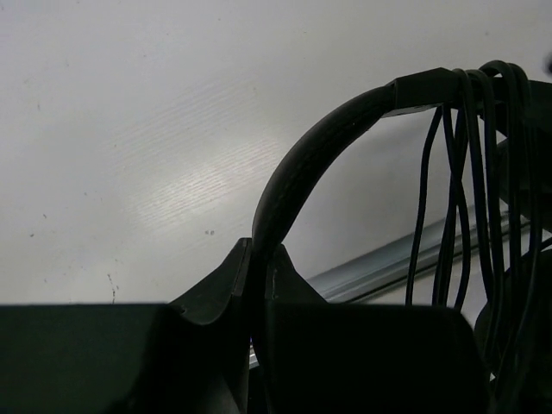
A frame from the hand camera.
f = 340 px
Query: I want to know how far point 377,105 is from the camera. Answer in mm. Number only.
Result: 115
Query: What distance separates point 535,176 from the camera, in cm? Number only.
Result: 12.2
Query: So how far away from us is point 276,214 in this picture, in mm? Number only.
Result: 116
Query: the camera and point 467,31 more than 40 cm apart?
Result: No
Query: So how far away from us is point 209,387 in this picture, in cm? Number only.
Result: 5.9
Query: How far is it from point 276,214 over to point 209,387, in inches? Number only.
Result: 2.6
